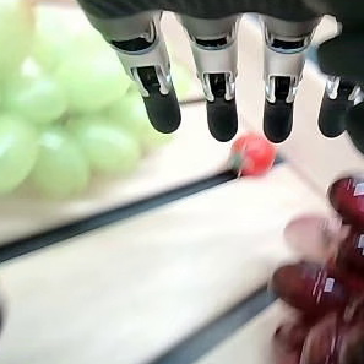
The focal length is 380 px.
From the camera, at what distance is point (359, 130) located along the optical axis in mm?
62

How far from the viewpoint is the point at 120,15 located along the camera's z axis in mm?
106

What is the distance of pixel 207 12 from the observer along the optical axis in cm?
9.8

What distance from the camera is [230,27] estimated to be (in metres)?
0.14
